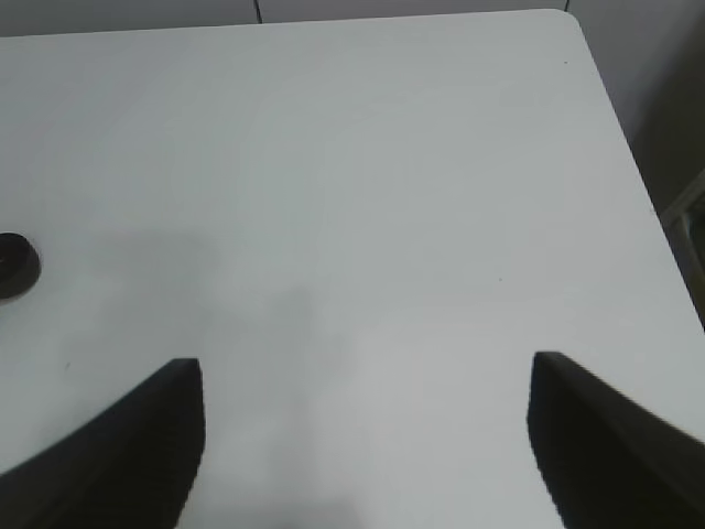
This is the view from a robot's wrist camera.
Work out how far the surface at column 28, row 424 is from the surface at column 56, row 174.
About 21.2cm
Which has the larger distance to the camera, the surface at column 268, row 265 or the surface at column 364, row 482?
The surface at column 268, row 265
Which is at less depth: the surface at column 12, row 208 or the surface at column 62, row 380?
The surface at column 62, row 380
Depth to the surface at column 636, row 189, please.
About 43.1cm
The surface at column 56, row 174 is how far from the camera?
About 46.2cm
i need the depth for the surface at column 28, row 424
About 34.4cm
